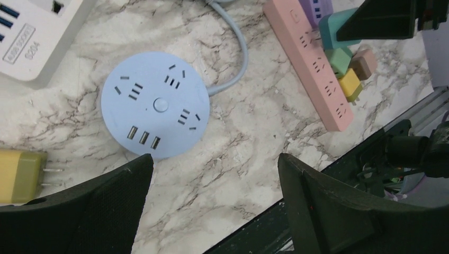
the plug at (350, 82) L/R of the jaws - Right
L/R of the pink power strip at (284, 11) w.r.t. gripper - Right
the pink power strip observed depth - 31.1 centimeters
